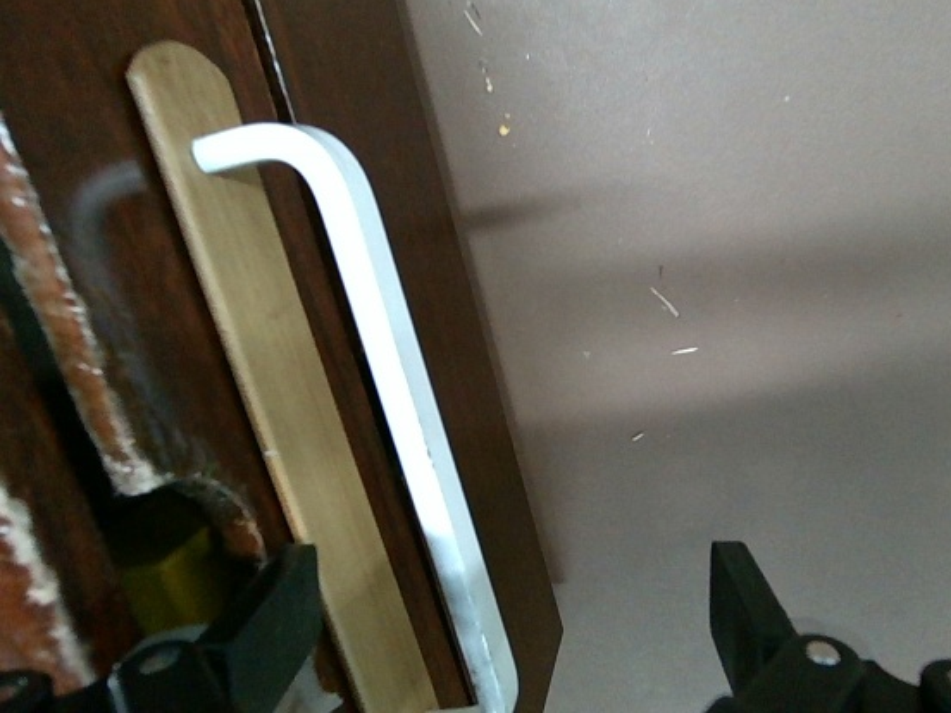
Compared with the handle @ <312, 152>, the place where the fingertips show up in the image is lower.
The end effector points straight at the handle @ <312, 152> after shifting 1.7 inches to the left and 3.8 inches up.
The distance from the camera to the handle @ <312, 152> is 5.6 inches.
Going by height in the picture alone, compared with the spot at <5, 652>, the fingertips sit higher.
